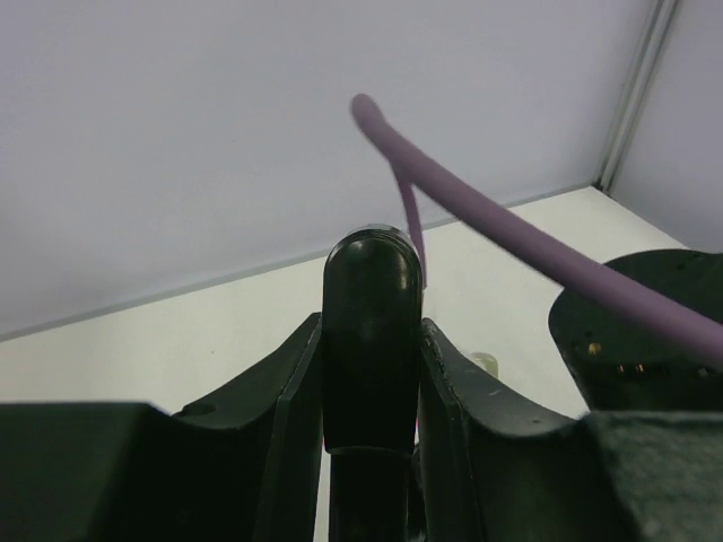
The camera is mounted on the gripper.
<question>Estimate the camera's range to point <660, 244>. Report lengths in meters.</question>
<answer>roughly 0.662 m</answer>
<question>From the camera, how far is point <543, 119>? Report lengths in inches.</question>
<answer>roughly 27.9 in</answer>
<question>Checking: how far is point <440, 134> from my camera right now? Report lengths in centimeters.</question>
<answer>roughly 65.6 cm</answer>
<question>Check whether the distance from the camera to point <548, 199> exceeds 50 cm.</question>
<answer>yes</answer>
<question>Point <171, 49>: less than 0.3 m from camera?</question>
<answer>no</answer>
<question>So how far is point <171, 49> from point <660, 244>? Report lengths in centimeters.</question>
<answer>roughly 71.0 cm</answer>
